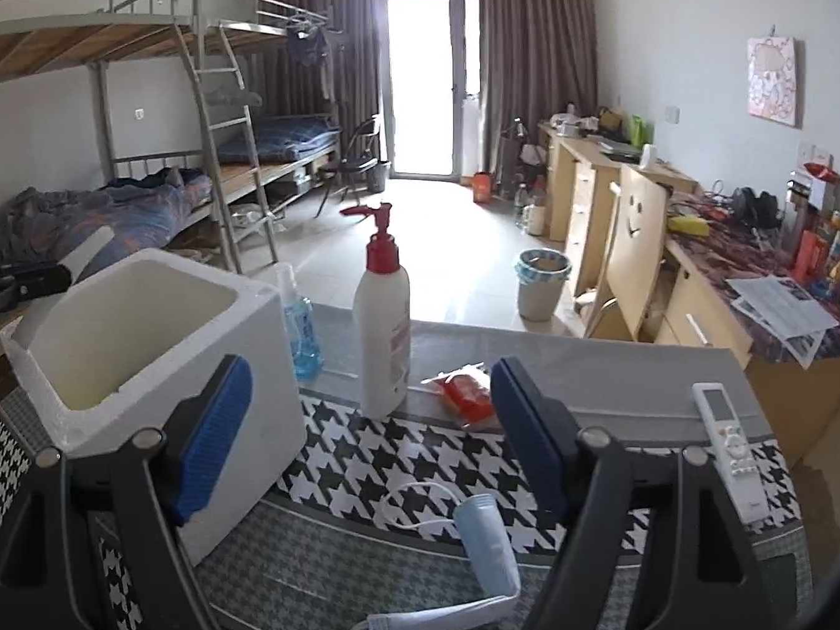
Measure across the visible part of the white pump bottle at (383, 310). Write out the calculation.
Actual size ≈ 4.5 cm
Edges: (354, 313), (409, 308)
Apparent size = sqrt((409 - 354)^2 + (313 - 308)^2) = 55 px
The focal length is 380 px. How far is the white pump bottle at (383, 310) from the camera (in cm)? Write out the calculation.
Distance from the camera = focal length * actual size / apparent size = 380 * 4.5 / 55 = 31.1 cm
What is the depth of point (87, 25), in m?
1.025
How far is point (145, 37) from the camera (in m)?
1.599
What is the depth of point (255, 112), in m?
3.903
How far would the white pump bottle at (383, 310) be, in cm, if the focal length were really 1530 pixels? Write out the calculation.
Distance from the camera = focal length * actual size / apparent size = 1530 * 4.5 / 55 = 125.2 cm
